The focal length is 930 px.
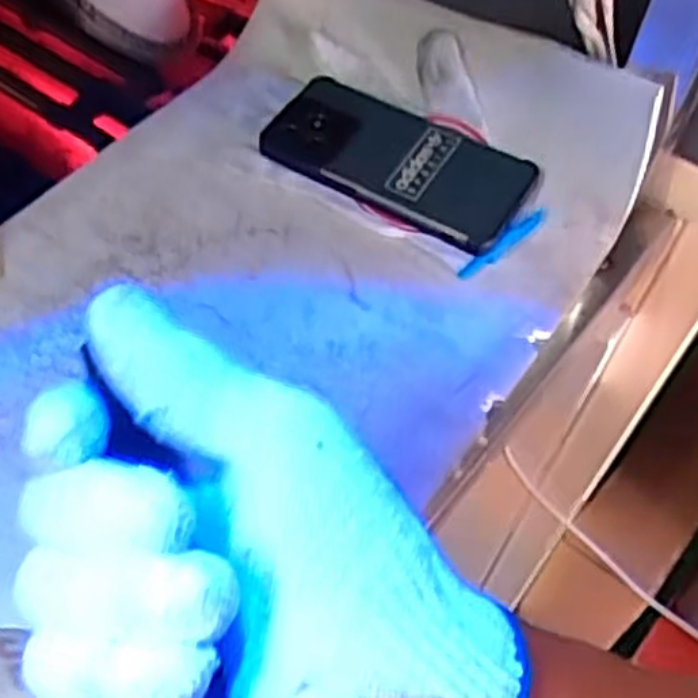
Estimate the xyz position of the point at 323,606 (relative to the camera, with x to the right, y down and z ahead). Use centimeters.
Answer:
(-0.6, 6.1, 22.4)

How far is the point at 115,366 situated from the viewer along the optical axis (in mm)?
244

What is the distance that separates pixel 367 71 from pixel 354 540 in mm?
474

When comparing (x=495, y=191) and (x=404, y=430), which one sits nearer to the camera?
(x=404, y=430)

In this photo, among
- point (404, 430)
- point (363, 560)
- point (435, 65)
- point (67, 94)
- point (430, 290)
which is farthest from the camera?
point (67, 94)

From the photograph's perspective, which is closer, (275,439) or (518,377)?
(275,439)

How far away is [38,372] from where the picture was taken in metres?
0.48

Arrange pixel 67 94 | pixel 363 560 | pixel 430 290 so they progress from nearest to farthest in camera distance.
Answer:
1. pixel 363 560
2. pixel 430 290
3. pixel 67 94

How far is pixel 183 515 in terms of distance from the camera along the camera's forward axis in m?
0.22

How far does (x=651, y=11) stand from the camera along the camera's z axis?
1.730 feet

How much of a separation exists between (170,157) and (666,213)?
33.0cm

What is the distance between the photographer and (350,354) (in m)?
0.52

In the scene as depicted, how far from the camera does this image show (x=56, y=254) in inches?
21.20

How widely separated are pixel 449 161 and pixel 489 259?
0.07m

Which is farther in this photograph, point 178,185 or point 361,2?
point 361,2

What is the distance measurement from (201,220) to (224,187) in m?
0.03

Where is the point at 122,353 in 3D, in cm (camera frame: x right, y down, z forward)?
(-6.0, 0.1, 24.3)

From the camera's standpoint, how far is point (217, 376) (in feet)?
0.81

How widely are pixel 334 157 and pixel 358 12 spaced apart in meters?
0.12

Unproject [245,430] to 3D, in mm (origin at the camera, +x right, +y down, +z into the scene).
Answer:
(-27, 21, 239)

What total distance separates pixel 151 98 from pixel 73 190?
16.9cm

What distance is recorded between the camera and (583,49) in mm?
559

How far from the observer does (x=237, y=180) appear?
1.925 feet
